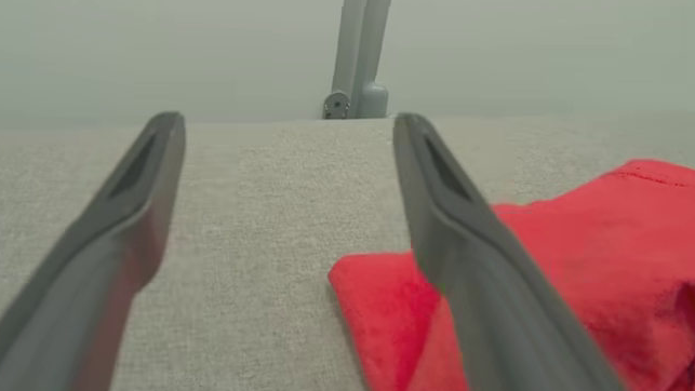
1. Work out how far the spot at x=270, y=11 is from the camera's viewpoint.
24.2 inches
2. Who's farther from the camera here, the spot at x=533, y=190 or the garment at x=663, y=293?
The spot at x=533, y=190
3. Estimate how far from the lens the spot at x=348, y=13 is.
25.7 inches
4. Check whether the distance from the camera to the spot at x=202, y=143 is below 30 inches.
Yep
5. The spot at x=571, y=108 is how far from the camera?
34.0 inches
6. Tell me how far it is between the spot at x=533, y=190 and the spot at x=270, y=11.
15.5 inches
